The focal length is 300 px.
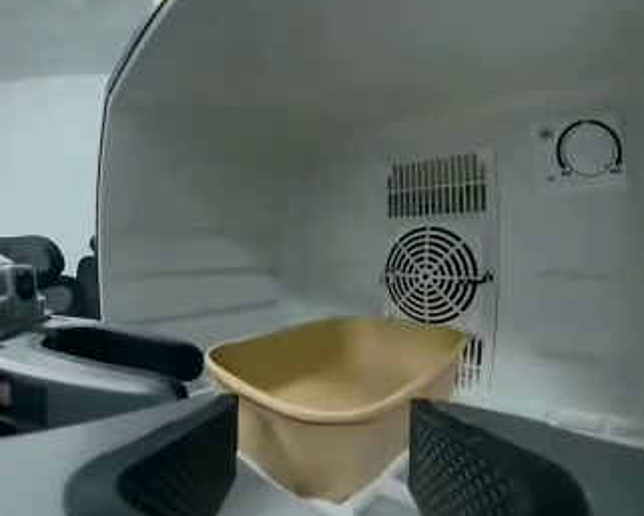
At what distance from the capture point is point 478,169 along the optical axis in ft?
0.728

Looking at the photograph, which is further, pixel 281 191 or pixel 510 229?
pixel 281 191

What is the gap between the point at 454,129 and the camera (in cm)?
23.1

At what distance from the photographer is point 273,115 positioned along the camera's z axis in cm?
23.6

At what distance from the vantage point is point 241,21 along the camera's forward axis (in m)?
0.131

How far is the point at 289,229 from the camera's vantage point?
0.356 meters

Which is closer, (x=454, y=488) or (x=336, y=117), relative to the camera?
(x=454, y=488)

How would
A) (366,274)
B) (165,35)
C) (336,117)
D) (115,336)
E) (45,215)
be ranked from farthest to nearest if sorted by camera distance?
(45,215)
(366,274)
(336,117)
(115,336)
(165,35)

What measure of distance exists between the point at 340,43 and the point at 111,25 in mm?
3247

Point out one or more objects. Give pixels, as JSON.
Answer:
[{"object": "tan open container", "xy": [340, 384]}]

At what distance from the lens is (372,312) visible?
293 mm

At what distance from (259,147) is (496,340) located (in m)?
0.283

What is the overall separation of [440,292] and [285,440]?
0.173 metres

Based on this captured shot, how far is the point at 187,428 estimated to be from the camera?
0.211 ft

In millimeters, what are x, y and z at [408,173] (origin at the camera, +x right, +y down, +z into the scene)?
(78, -76, 263)

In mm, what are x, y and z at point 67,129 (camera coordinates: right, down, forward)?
(-2019, -1023, 1878)

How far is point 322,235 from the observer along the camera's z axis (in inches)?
13.15

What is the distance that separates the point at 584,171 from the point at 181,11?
0.268 meters
